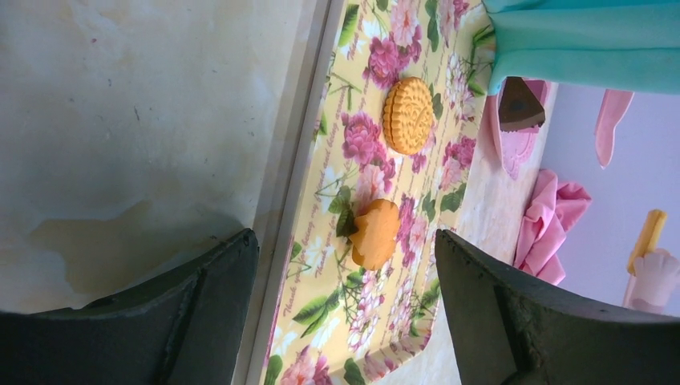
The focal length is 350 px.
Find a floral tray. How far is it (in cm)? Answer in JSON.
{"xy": [355, 316], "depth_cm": 23.1}
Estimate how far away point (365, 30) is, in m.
0.184
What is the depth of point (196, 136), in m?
0.125
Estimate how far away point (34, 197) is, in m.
0.092
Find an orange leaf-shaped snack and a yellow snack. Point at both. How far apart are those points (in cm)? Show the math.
Orange leaf-shaped snack: at (376, 224), depth ≈ 19.9 cm
Yellow snack: at (406, 111), depth ≈ 20.8 cm
Gap across the image ≈ 6.9 cm
Depth gap = 20.8 − 19.9 = 0.9 cm
Distance = √(gap across the image² + depth gap²) = √(6.9² + 0.9²) = 7.0 cm
